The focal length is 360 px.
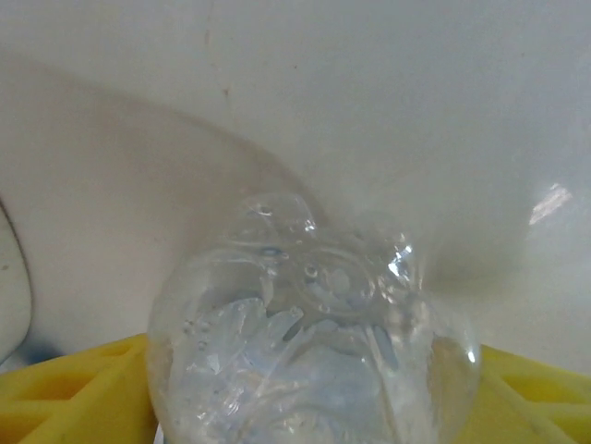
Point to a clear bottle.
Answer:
[314, 351]

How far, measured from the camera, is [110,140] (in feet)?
0.333

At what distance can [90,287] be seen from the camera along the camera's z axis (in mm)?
139

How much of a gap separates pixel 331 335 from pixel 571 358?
0.076m

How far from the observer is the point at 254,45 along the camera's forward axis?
0.079 meters

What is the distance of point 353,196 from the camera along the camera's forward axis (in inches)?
3.60

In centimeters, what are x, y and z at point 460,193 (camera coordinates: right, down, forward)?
(3.9, -0.7, 8.4)

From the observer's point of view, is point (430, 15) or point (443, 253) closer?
point (430, 15)

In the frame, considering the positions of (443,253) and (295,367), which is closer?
(295,367)

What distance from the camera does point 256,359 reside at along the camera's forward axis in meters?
0.070

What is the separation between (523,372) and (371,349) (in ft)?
0.101

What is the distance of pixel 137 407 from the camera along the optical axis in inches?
3.02

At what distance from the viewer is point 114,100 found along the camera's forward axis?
0.310 feet

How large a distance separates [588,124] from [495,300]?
4.8cm

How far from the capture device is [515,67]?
0.069 metres

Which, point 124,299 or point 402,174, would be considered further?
point 124,299

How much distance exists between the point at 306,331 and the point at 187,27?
0.071 meters

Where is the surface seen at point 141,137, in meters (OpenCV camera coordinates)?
(-0.041, -0.023, 0.098)
